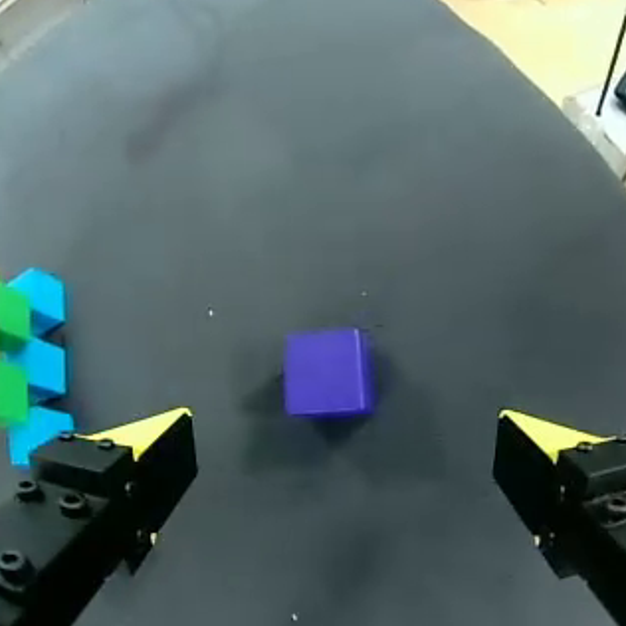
Q1. From the viewpoint of someone facing the lens, which side is the purple cube at [325, 363] on when compared to the green cube at [12, 319], left or right?
A1. left

Q2. If a tool must reach the purple cube at [325, 363] from the side facing the green cube at [12, 319], is that left or right, from the camera's view?
A2. left

